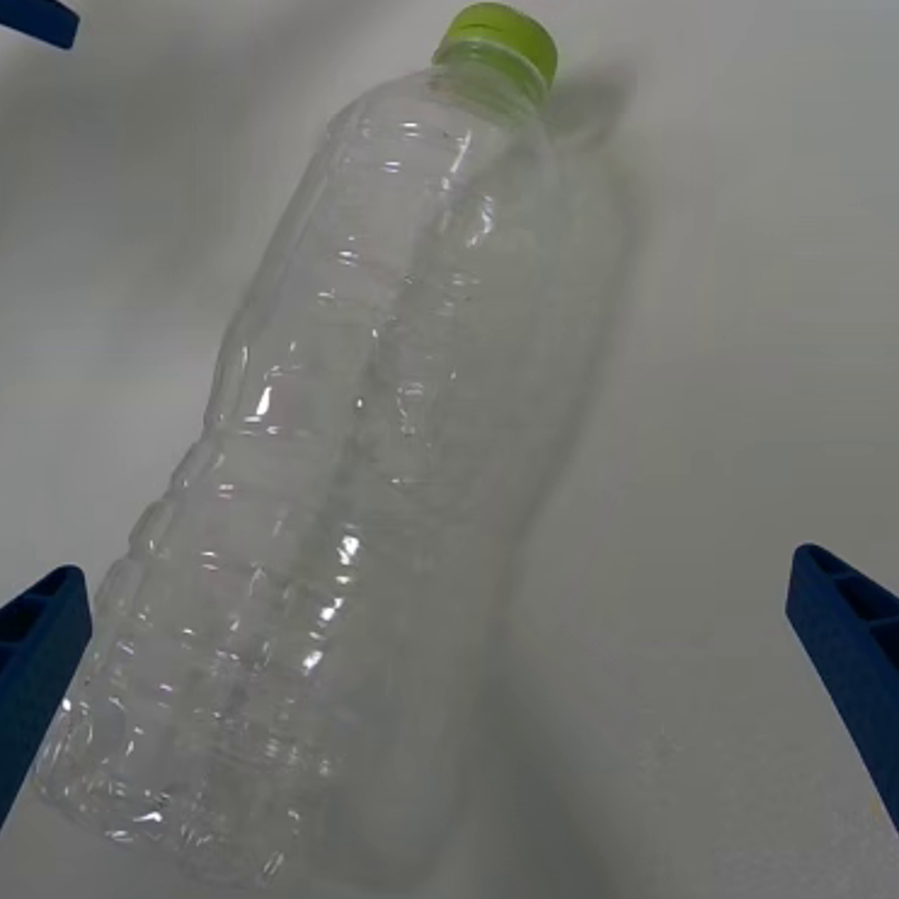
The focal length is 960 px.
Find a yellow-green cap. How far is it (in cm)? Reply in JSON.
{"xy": [493, 25], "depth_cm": 24.3}
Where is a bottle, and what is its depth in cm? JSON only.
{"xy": [308, 628], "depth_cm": 18.5}
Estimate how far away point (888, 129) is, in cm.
22.5
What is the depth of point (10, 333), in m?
0.351
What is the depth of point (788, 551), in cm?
18.6
